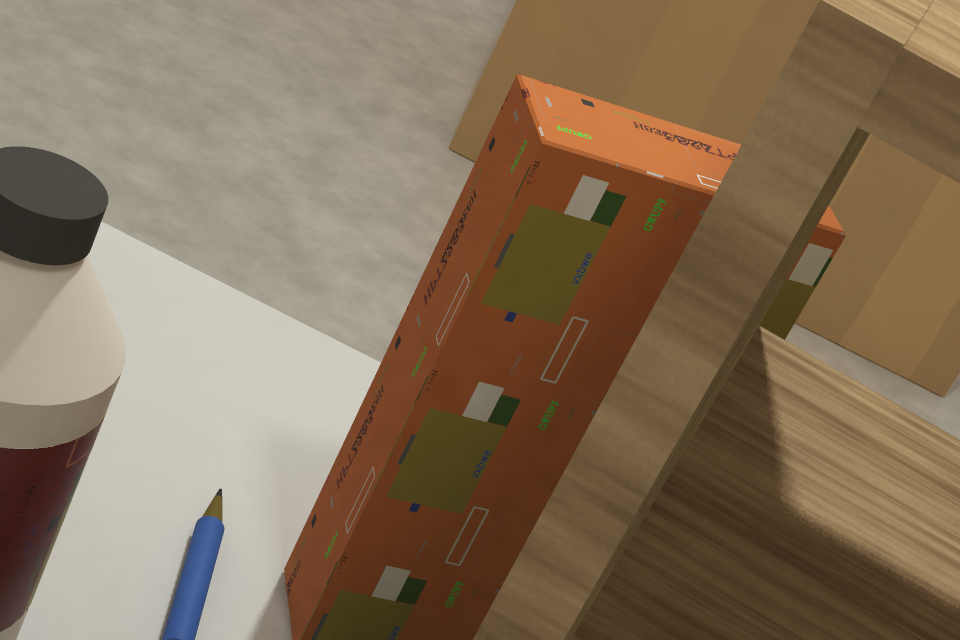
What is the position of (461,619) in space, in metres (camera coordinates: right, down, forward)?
(-0.005, 0.086, 0.582)

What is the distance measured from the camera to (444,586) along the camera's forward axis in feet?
1.882

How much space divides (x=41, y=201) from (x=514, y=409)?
0.144 m

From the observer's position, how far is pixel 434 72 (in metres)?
2.871

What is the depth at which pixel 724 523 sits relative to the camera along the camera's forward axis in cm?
42.4

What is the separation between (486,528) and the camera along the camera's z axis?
56.4 cm

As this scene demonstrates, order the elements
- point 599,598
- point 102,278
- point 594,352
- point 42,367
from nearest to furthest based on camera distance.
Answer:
point 599,598
point 42,367
point 594,352
point 102,278

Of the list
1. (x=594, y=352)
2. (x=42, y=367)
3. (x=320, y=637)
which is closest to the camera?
(x=42, y=367)

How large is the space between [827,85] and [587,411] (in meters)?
0.306

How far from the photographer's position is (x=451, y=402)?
0.537m

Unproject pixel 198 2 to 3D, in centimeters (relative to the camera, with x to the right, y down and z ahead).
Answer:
(-38.2, -43.1, 274.0)

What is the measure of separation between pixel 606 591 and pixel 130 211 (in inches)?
74.05

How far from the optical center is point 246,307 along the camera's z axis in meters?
0.723

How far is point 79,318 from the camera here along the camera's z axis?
0.477m

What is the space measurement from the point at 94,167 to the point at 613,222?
1.815m

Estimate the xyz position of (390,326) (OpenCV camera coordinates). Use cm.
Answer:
(-9.9, 0.7, 223.8)

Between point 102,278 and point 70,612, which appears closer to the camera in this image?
point 70,612

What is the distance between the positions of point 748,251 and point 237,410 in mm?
429

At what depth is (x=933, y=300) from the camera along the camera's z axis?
8.559 feet

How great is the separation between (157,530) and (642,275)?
17.4 cm

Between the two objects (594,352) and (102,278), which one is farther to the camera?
(102,278)

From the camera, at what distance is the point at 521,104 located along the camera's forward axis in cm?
51.7
